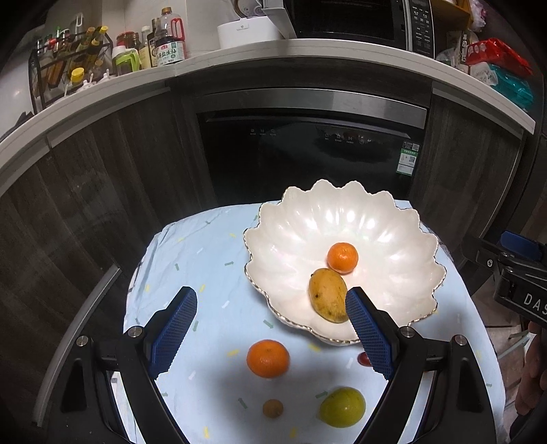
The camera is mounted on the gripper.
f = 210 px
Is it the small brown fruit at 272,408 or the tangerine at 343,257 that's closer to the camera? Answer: The small brown fruit.
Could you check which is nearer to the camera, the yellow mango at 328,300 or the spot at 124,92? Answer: The yellow mango at 328,300.
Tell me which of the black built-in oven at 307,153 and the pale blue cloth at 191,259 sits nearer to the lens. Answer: The pale blue cloth.
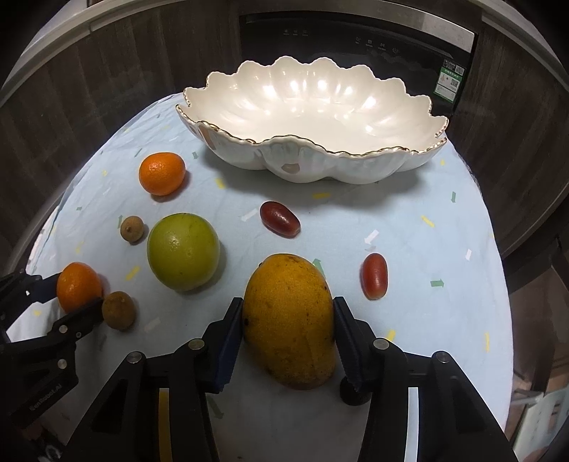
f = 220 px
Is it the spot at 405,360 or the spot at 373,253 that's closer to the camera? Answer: The spot at 405,360.
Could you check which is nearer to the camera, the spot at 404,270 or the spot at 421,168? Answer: The spot at 404,270.
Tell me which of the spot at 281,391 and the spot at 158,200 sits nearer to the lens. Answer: The spot at 281,391.
